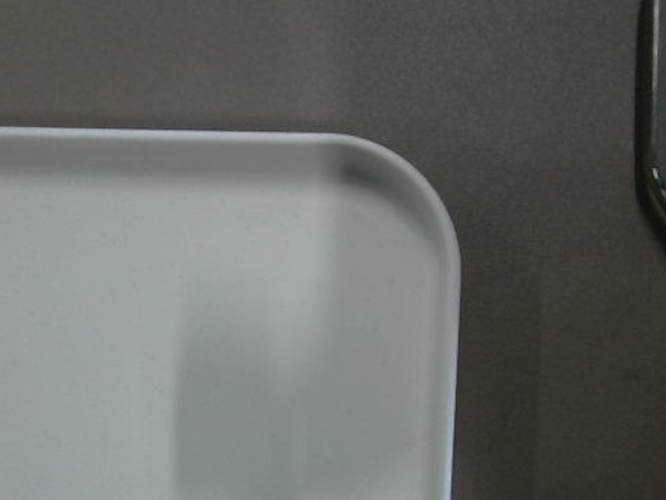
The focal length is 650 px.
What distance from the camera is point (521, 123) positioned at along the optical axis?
16.4 cm

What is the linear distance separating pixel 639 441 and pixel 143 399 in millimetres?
128

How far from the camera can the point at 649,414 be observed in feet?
0.50

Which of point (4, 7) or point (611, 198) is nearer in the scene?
point (611, 198)

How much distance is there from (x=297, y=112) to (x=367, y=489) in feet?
0.33

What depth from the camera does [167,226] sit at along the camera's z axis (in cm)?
18.0

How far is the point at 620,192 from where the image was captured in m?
0.16

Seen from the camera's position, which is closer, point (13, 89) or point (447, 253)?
point (447, 253)

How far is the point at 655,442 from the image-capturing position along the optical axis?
153 mm

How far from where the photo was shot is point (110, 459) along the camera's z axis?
0.18 metres

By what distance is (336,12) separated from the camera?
0.576ft

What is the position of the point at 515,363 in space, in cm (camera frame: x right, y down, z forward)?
(4.6, 2.8, 16.0)

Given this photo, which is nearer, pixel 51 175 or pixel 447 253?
pixel 447 253

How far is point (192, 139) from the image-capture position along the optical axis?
179mm

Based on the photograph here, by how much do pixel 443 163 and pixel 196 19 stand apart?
79 millimetres

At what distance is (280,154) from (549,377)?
0.09 m

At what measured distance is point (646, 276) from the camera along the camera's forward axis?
0.16 metres

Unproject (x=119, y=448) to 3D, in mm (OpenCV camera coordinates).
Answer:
(-57, 53, 178)

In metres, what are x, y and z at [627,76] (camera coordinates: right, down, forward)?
(0.073, -0.043, 0.160)

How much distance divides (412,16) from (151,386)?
4.72 inches

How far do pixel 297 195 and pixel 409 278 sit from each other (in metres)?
0.04
